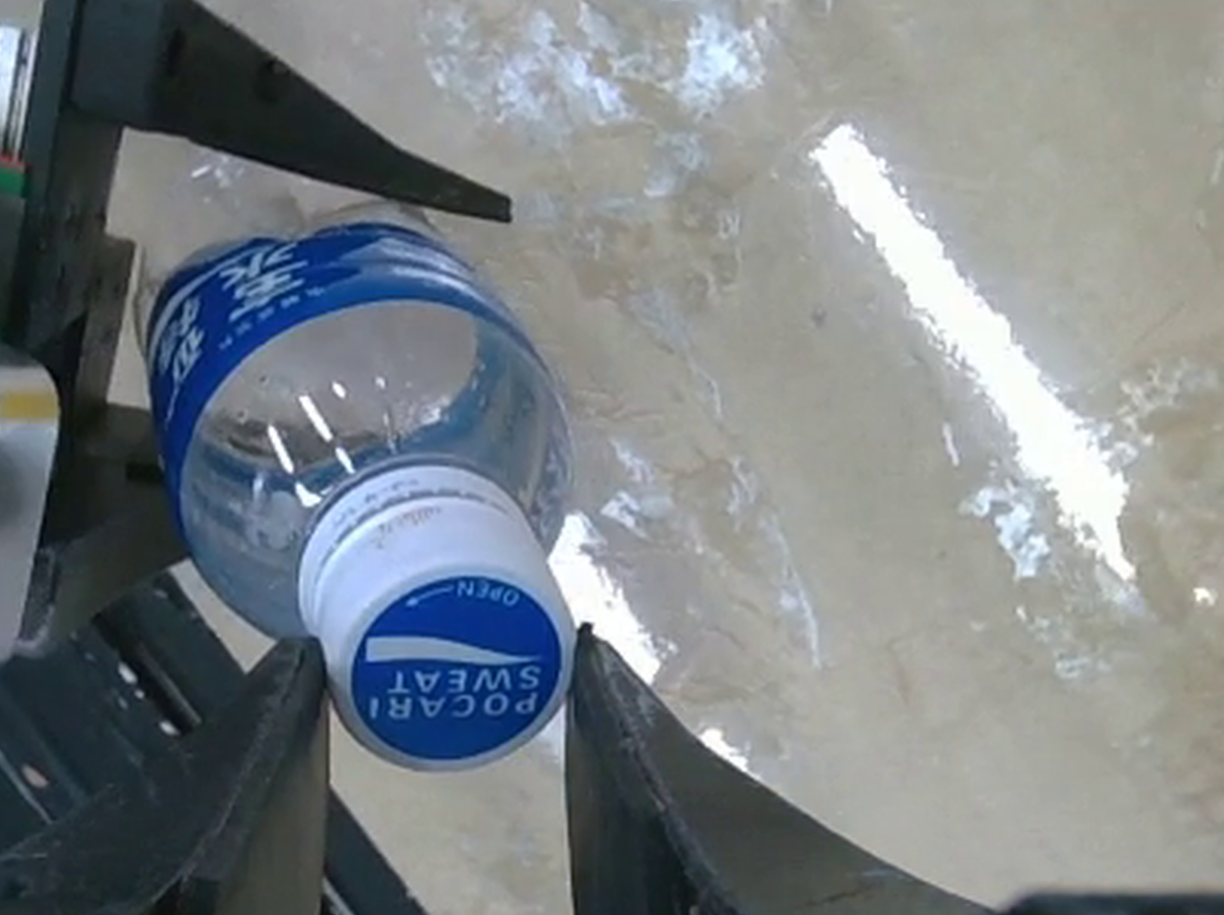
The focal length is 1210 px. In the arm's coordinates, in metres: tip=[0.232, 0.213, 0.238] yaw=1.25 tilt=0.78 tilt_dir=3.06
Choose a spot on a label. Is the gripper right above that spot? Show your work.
Label: at (459, 666)
Spot straight below the gripper: (449, 653)
Error right in the image ≈ 0.005 m
Error up in the image ≈ 0.003 m
Image right, in the arm's axes = (cos(yaw), sin(yaw)) = (cos(1.25), sin(1.25)) = (0.315, 0.949)
Image up, in the arm's axes = (-sin(yaw), cos(yaw)) = (-0.949, 0.315)
Move = error right · image right + error up · image up = 0.005 · (0.315, 0.949) + 0.003 · (-0.949, 0.315) = (-0.001, 0.006) m
New position = tip + move = (0.232, 0.213) + (-0.001, 0.006) = (0.231, 0.219) m
Length of the move = √((-0.001)² + 0.006²) = 0.006 m
Lined up (within 0.02 m)? 0.006 < 0.02, so yes
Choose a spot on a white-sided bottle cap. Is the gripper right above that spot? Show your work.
White-sided bottle cap: at (431, 605)
Spot straight below the gripper: (449, 653)
Error right in the image ≈ 0.003 m
Error up in the image ≈ 0.009 m
Image right, in the arm's axes = (cos(yaw), sin(yaw)) = (cos(1.25), sin(1.25)) = (0.315, 0.949)
Image up, in the arm's axes = (-sin(yaw), cos(yaw)) = (-0.949, 0.315)
Move = error right · image right + error up · image up = 0.003 · (0.315, 0.949) + 0.009 · (-0.949, 0.315) = (-0.008, 0.006) m
New position = tip + move = (0.232, 0.213) + (-0.008, 0.006) = (0.224, 0.219) m
Length of the move = √((-0.008)² + 0.006²) = 0.010 m
Lined up (within 0.02 m)? 0.010 < 0.02, so yes
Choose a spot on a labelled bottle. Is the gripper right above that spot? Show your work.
Labelled bottle: at (346, 382)
Spot straight below the gripper: (449, 653)
Error right in the image ≈ -0.019 m
Error up in the image ≈ 0.033 m
Image right, in the arm's axes = (cos(yaw), sin(yaw)) = (cos(1.25), sin(1.25)) = (0.315, 0.949)
Image up, in the arm's axes = (-sin(yaw), cos(yaw)) = (-0.949, 0.315)
Move = error right · image right + error up · image up = -0.019 · (0.315, 0.949) + 0.033 · (-0.949, 0.315) = (-0.037, -0.008) m
New position = tip + move = (0.232, 0.213) + (-0.037, -0.008) = (0.195, 0.205) m
Length of the move = √((-0.037)² + (-0.008)²) = 0.038 m
Lined up (within 0.02 m)? 0.038 ≥ 0.02, so no
